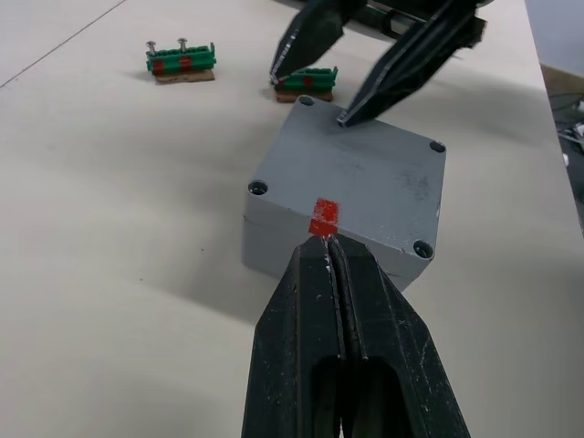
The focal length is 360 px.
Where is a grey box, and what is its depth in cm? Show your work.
Position in the image: (378, 171)
Opposite edges: (249, 181), (439, 205)
Size in the image = √((439 - 249)² + (205 - 181)²) = 192 px
Actual size ≈ 8.1 cm
Depth = focal length × actual size / size in the image = 360 × 8.1 / 192 = 15.2 cm
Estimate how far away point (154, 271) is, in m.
0.170
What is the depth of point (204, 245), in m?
0.183
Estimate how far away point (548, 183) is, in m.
0.271
